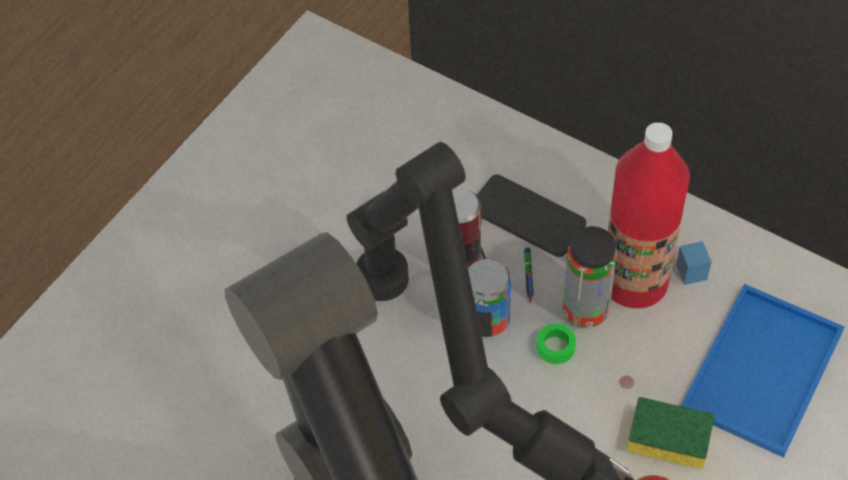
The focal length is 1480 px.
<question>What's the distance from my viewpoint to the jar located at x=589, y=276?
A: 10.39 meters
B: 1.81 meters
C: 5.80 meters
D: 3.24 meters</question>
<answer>B</answer>
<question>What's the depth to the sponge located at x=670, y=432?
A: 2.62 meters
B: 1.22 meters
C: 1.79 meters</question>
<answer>C</answer>
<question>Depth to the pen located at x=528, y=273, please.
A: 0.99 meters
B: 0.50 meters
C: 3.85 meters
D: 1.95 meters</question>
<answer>D</answer>
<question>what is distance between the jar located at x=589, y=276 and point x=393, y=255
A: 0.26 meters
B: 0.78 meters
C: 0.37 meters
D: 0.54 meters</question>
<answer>A</answer>
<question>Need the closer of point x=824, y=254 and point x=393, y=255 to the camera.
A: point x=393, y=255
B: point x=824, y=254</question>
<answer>A</answer>
